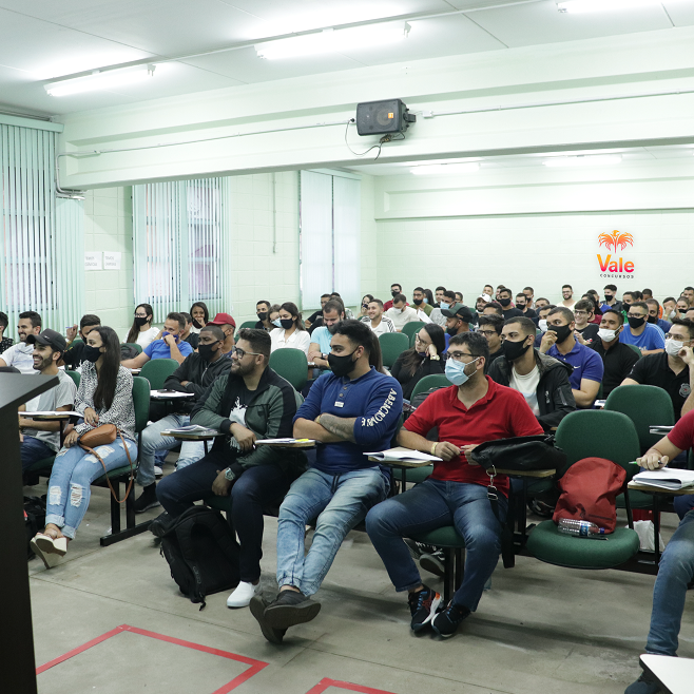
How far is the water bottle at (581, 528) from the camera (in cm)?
335.2
